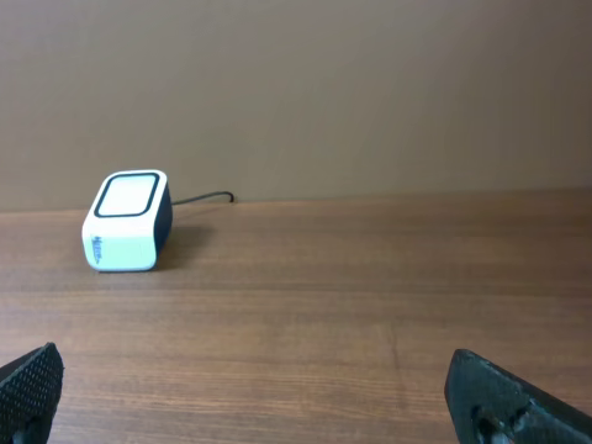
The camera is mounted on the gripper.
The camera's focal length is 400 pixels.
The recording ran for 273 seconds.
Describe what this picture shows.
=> A small white device with dark sides and a black cable sits on a brown wooden surface in front of a plain wall, with dark gripper tips at the lower corners.
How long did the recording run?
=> The recording ran for 273 seconds.
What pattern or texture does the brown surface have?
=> Wood grain with plank lines
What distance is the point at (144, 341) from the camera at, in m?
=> 0.361
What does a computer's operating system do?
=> It manages the computer's hardware and lets other programs run.
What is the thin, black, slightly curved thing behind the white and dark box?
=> Cable
